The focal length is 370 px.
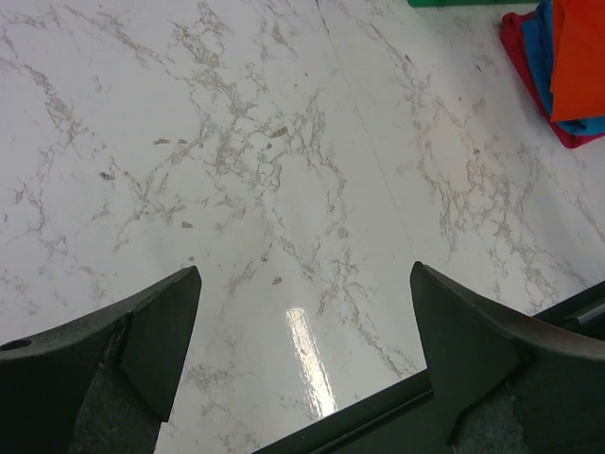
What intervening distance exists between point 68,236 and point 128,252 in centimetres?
5.1

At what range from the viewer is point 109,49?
0.385 m

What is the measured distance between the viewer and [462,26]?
58.0 centimetres

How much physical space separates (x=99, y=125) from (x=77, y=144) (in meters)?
0.028

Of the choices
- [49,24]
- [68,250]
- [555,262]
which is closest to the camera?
[68,250]

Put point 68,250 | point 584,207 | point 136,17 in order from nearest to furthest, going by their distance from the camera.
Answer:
point 68,250 < point 136,17 < point 584,207

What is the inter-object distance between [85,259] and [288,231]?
0.628 feet

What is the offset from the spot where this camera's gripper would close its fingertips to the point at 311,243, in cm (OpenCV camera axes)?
(0.6, -0.3, 24.9)

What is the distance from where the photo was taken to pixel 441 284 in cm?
11.8

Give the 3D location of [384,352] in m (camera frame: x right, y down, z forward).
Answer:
(0.081, 0.131, 0.391)

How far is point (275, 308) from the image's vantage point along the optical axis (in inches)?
14.47

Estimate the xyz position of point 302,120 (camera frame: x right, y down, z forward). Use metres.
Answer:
(-0.005, -0.127, 0.436)

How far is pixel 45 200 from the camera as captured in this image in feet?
1.076

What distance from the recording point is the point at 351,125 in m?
0.457

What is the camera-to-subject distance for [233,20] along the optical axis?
0.445m

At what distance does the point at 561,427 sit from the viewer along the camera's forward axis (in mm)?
63

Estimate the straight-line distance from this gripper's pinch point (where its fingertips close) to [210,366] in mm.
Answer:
231

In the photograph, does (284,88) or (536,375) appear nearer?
(536,375)

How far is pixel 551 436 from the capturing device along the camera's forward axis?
67mm

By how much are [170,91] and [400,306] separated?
1.124ft

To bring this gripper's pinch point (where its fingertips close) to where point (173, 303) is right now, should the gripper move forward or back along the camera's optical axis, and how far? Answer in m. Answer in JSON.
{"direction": "back", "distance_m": 0.030}

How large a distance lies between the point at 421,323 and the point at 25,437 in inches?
4.65

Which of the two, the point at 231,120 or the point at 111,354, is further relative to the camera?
the point at 231,120

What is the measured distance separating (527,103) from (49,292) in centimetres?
67.5

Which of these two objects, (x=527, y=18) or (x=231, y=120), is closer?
(x=231, y=120)

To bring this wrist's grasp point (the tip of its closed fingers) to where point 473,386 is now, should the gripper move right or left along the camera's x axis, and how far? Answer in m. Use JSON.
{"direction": "right", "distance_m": 0.044}

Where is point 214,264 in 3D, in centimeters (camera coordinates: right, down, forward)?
(-9.1, 3.5, 36.0)
